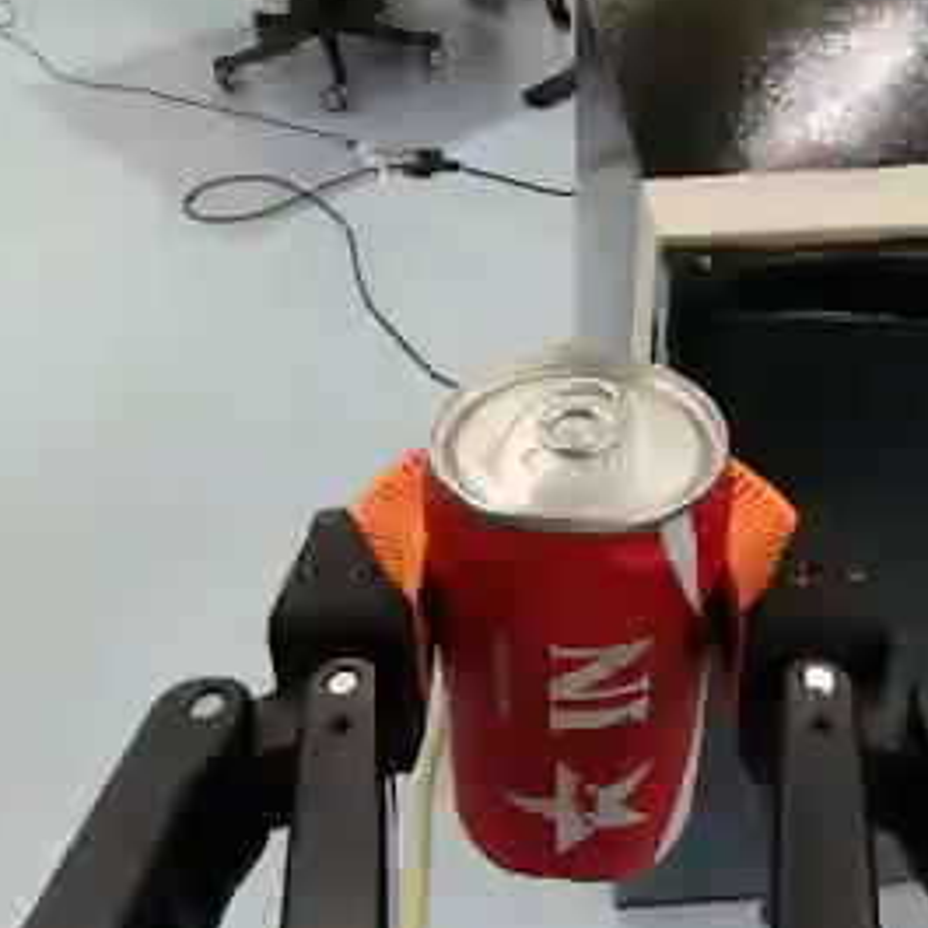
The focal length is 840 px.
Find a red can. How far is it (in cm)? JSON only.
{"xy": [579, 467], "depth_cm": 14.5}
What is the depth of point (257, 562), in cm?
116.1
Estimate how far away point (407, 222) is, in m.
1.816
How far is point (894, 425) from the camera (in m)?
0.404
